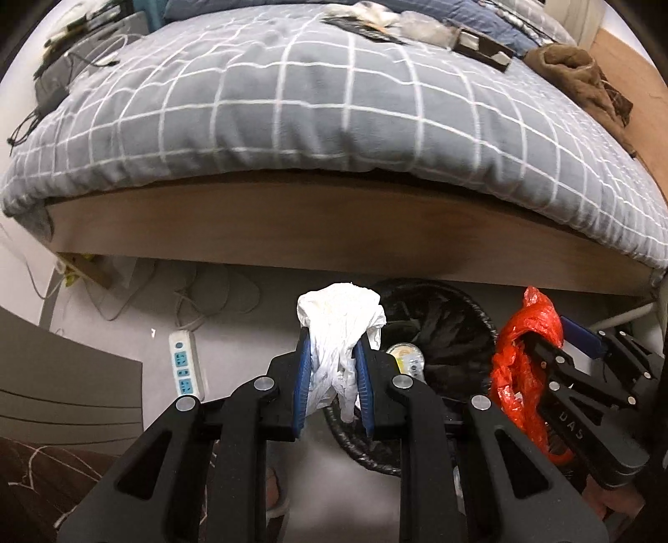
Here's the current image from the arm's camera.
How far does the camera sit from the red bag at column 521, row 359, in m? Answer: 0.142 meters
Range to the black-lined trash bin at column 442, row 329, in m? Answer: 0.410 meters
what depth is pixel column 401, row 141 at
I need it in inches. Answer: 5.8 inches
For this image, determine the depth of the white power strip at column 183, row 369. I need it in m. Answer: 0.489 meters
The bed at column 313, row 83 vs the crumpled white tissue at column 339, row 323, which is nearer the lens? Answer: The crumpled white tissue
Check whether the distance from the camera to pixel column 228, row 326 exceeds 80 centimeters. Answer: No
